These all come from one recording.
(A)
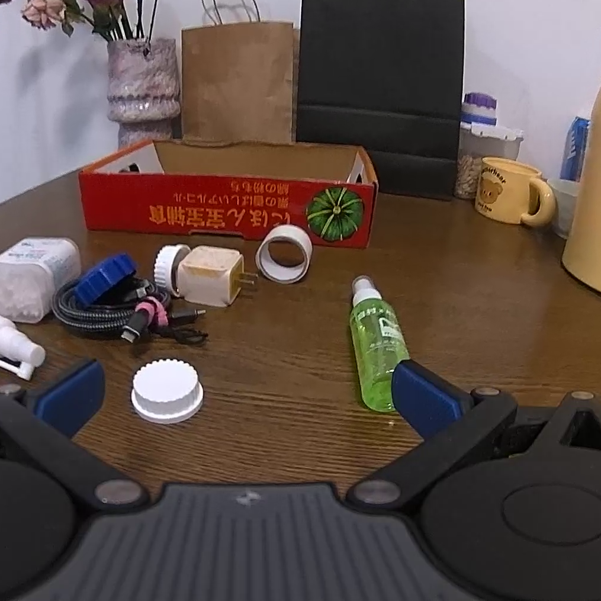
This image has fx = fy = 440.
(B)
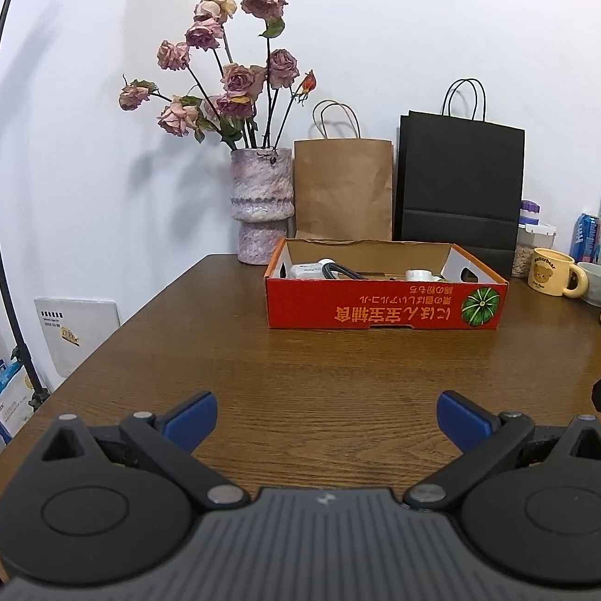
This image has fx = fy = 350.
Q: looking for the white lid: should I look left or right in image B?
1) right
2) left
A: 1) right
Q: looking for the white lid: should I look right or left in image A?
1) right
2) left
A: 2) left
